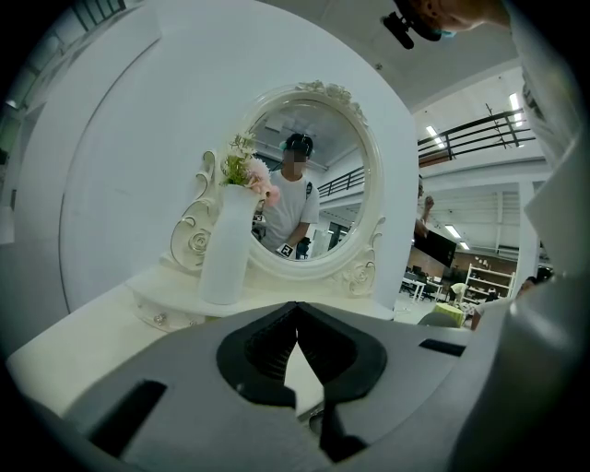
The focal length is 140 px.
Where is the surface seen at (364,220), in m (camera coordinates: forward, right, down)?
(0.461, 0.246, -0.048)

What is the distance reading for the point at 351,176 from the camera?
0.485 meters

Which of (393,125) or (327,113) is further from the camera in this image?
(393,125)

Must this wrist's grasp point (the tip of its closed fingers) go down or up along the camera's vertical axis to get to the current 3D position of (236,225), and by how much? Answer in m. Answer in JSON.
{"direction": "up", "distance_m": 0.071}

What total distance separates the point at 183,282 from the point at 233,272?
0.454 ft

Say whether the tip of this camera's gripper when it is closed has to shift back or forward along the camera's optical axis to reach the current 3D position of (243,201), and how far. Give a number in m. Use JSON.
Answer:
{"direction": "forward", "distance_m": 0.147}

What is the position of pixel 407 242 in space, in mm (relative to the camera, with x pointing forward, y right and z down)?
(585, 558, 44)

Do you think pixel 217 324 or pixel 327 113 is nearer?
pixel 217 324

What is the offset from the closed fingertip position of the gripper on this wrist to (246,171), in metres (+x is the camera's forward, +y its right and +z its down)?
(0.125, -0.097, -0.170)

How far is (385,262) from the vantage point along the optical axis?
1.691ft

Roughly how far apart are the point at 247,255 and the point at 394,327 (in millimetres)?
274

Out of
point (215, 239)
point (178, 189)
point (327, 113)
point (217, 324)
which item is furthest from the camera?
point (327, 113)

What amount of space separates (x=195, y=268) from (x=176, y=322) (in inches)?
5.13

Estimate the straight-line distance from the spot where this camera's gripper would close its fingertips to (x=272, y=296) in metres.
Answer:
0.275

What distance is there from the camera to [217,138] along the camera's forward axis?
29.0 centimetres

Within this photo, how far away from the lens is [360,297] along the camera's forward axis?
18.24 inches

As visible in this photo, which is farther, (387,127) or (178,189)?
(387,127)

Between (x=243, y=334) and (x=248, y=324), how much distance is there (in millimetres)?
11

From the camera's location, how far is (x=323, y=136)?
440 mm

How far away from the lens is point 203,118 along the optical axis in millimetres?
268

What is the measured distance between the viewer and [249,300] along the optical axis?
11.53 inches

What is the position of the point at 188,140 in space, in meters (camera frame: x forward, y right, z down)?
(0.265, -0.275, -0.242)

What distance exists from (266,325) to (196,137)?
43.4cm

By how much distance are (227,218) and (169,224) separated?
0.183 m

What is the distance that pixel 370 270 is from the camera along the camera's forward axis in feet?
1.523

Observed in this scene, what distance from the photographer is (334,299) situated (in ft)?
1.403

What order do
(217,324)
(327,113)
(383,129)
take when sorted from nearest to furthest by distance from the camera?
1. (217,324)
2. (327,113)
3. (383,129)
